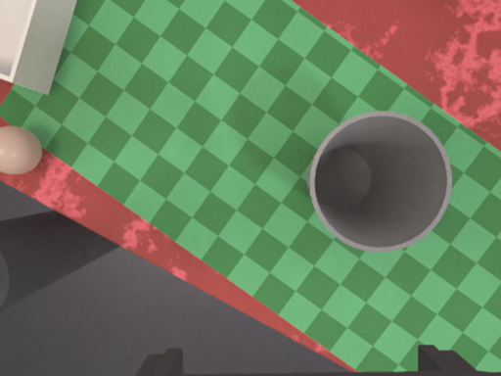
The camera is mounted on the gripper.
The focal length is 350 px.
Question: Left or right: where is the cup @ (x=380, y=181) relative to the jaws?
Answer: I'd say right.

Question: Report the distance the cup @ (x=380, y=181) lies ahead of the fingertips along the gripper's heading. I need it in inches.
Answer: Approx. 7.1 in.

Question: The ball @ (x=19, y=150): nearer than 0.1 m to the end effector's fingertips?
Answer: no

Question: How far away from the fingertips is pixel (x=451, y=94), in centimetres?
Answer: Something like 30.0 cm.

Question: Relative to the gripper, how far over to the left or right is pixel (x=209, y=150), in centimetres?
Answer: Around 6.0 cm to the left.

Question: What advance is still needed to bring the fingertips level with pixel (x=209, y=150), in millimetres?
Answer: It's 203 mm.

